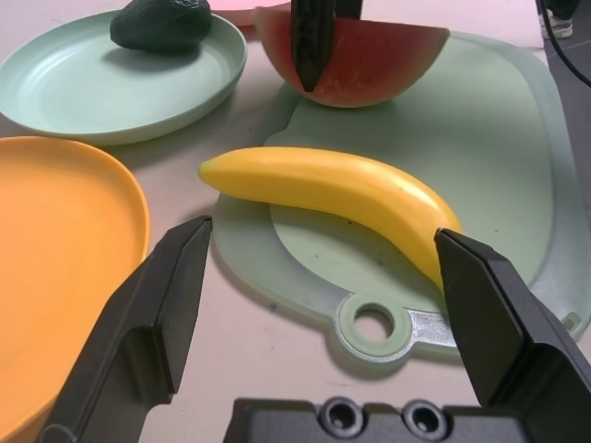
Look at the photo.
### is the green plate at 79,87 closer than 16cm to the camera
No

### How far from the camera would you say the point at 536,102 is, in centimetres?
Roughly 31.4cm.

### What's the depth to the avocado, in centimetres?
Approximately 33.2cm.

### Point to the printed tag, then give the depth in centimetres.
I don't see a printed tag.

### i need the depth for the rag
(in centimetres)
There isn't a rag in this view.

